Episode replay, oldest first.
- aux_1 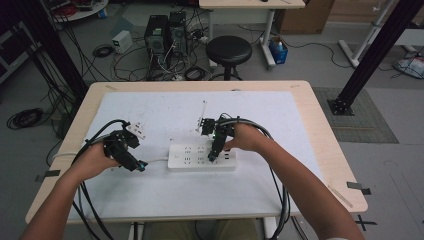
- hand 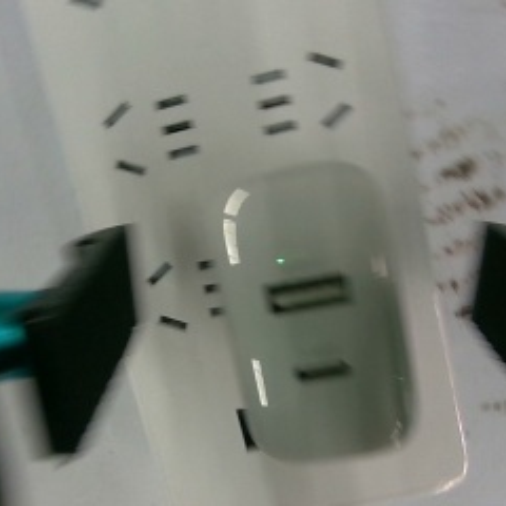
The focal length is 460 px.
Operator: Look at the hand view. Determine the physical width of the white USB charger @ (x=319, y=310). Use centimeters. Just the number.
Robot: 4.3
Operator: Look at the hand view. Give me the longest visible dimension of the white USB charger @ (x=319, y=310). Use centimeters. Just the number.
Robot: 7.9
